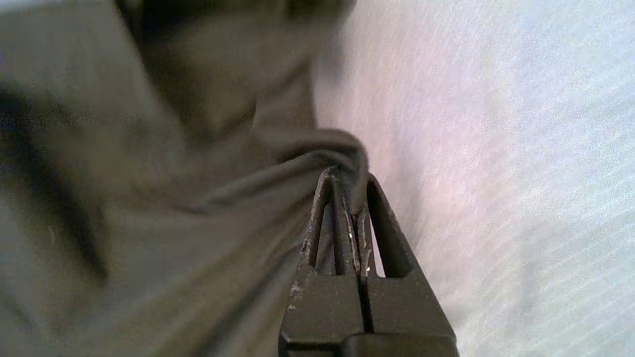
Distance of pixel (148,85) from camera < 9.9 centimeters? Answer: nope
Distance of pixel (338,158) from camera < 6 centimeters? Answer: nope
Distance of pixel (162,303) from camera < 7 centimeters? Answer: nope
